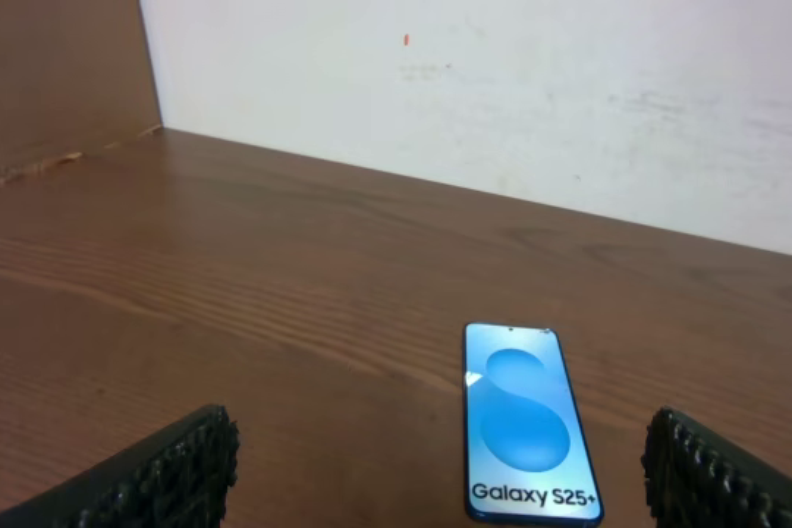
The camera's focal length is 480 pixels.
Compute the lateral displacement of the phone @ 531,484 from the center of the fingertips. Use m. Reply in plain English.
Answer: For the phone @ 531,484: 0.049 metres right.
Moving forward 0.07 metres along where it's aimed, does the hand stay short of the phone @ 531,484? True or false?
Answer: True.
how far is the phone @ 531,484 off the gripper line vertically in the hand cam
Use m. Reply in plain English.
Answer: A correction of 0.153 metres down.
